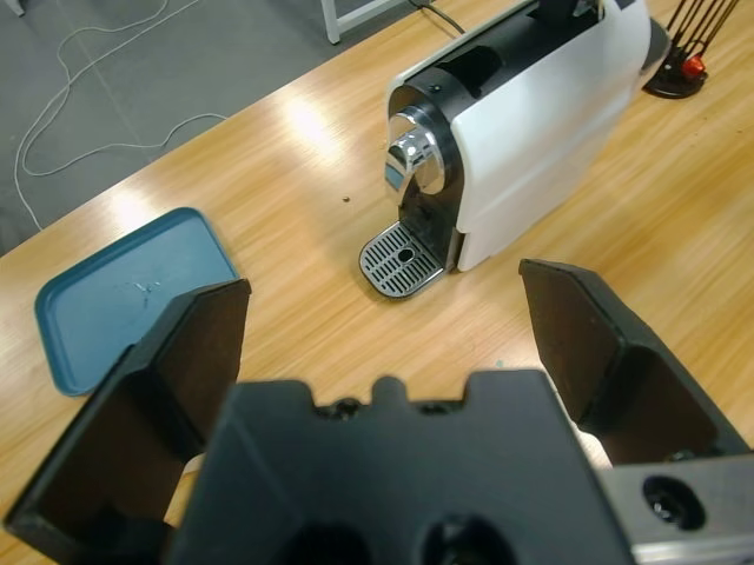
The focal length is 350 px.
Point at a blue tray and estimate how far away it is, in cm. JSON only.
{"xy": [124, 294], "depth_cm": 43.9}
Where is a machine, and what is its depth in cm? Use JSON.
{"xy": [531, 128], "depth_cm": 25.0}
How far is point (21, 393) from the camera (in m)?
0.403
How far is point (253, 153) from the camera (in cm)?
50.6
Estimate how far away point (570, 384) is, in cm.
9.4
